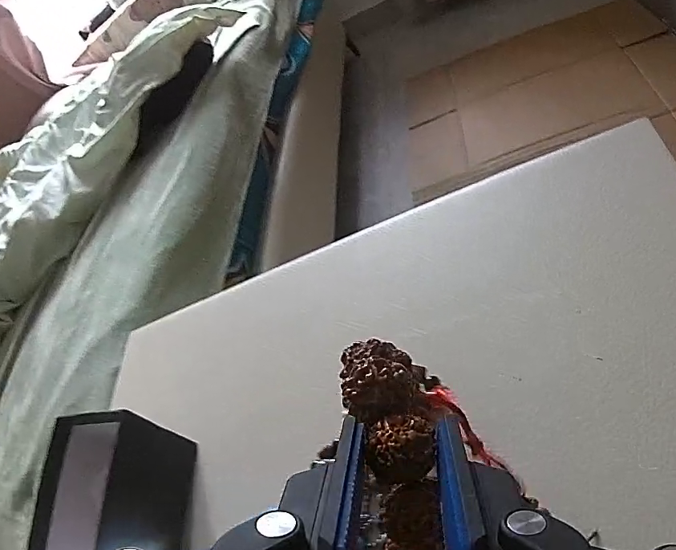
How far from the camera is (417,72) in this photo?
1.295 meters

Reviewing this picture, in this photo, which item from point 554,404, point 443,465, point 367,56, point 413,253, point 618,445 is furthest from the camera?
point 367,56

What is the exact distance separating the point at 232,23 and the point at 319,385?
0.772 m

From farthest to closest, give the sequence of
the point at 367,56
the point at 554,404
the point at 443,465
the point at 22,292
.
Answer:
the point at 367,56
the point at 22,292
the point at 554,404
the point at 443,465

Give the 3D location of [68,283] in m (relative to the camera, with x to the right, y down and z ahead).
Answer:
(-0.393, 0.007, 0.641)

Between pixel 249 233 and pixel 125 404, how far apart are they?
0.369 metres

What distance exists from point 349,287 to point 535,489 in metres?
0.161

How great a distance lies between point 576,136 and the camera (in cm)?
83.3

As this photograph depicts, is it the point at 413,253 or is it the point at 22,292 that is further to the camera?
the point at 22,292

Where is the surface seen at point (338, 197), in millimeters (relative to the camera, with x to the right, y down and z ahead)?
(0, -181, 1157)

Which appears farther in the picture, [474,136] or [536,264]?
[474,136]

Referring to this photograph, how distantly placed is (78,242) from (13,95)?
1518 mm

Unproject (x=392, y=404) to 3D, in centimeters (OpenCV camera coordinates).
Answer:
(1.4, 3.5, 12.9)

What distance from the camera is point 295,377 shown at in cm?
27.7

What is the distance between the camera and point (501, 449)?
184 millimetres

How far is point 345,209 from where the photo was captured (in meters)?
1.116

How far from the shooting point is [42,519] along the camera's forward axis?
271mm

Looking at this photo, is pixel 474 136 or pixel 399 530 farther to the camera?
pixel 474 136

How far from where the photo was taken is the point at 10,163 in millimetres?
1274

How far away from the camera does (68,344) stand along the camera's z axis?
1.700ft

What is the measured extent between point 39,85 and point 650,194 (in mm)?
2096

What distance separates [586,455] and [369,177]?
1019 millimetres

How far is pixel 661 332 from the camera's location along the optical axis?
16.6 centimetres
